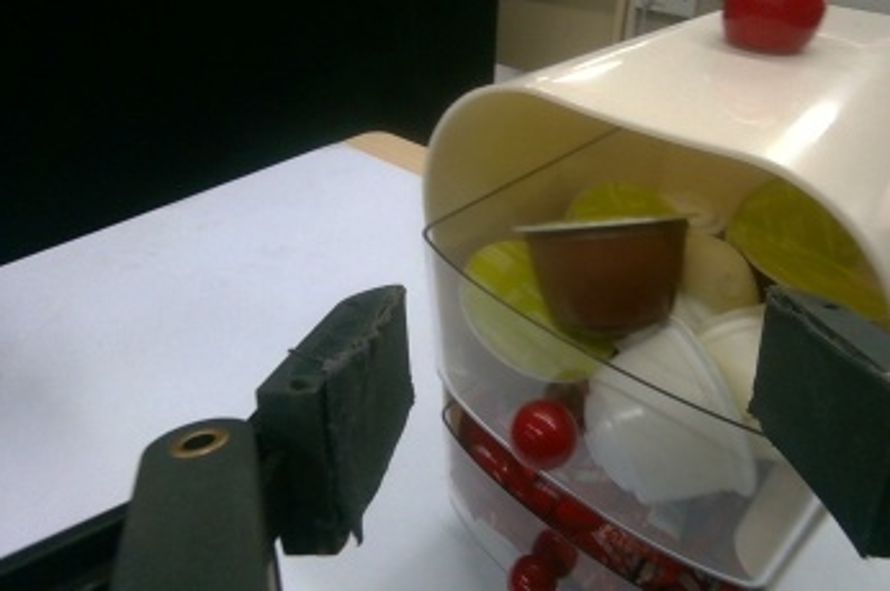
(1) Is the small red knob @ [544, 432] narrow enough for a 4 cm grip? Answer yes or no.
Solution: yes
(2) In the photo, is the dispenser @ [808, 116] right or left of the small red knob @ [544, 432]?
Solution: right
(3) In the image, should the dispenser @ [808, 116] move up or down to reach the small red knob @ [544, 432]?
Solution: down
